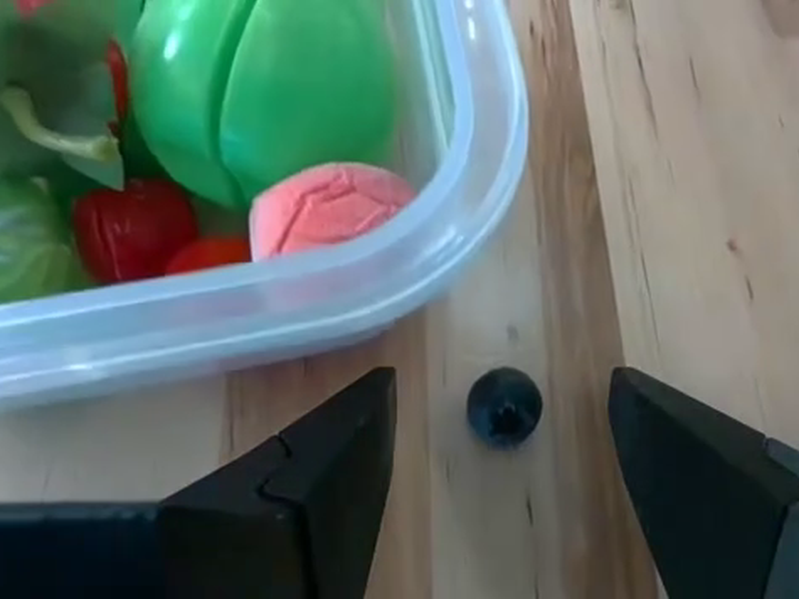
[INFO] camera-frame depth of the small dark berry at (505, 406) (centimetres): 11.0
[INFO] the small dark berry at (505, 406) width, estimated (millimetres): 15
